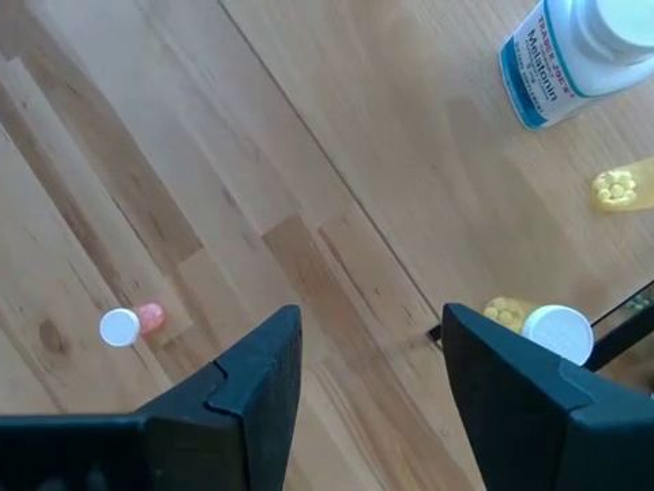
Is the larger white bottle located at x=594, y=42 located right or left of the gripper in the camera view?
Right.
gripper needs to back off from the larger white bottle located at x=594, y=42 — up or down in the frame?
Down.
